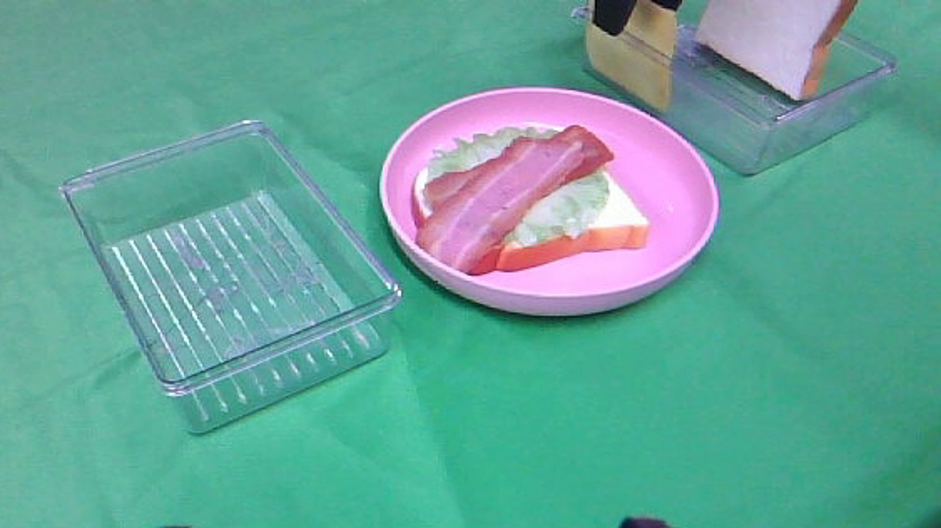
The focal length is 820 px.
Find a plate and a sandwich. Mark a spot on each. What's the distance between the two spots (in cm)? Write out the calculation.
Plate: pixel (657, 166), depth: about 55.7 cm
Sandwich: pixel (527, 196), depth: about 51.4 cm
Difference across the image: about 9.8 cm
Depth difference = 55.7 - 51.4 = 4.3 cm
Total distance = sqrt(difference across the image^2 + depth difference^2) = sqrt(9.8^2 + 4.3^2) = 10.7 cm
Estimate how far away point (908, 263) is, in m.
0.518
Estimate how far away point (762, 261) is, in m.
0.519
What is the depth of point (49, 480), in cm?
42.0
